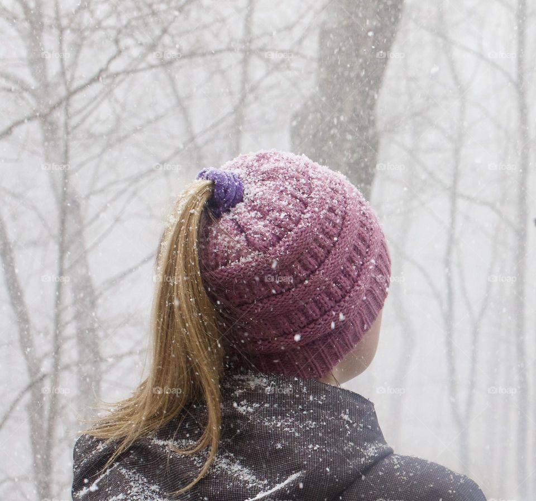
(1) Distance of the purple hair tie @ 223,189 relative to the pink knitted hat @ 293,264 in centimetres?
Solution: 10.4
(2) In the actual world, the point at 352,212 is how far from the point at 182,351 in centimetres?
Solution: 23.6
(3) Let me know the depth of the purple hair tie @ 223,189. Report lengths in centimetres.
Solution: 72.7
